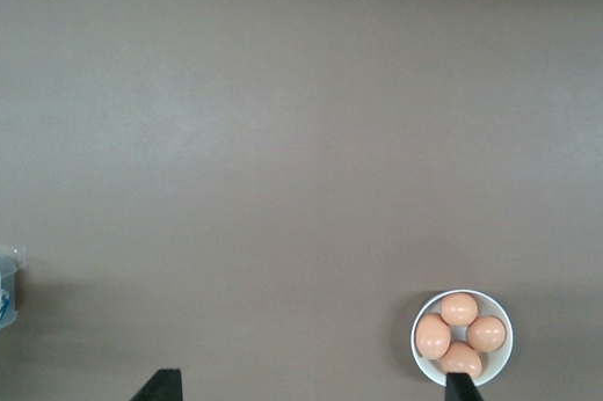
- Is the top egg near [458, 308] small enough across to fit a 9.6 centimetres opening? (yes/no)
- yes
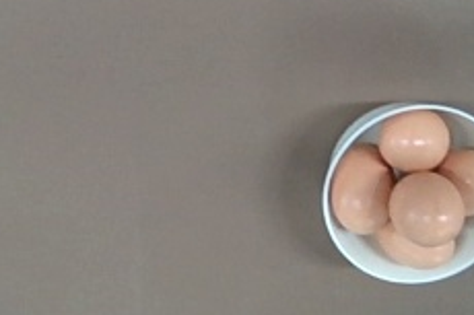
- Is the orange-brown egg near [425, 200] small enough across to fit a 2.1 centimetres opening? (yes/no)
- no
